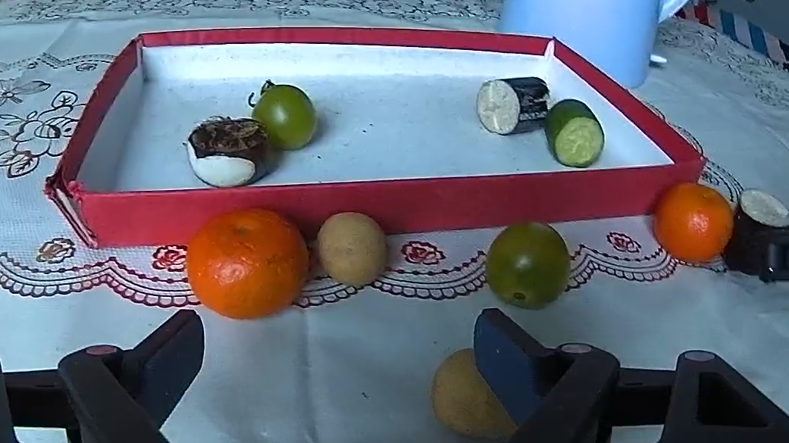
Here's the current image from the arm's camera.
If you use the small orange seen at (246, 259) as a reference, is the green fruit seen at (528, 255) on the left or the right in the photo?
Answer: right
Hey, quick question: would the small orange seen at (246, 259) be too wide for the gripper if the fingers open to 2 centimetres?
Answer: yes
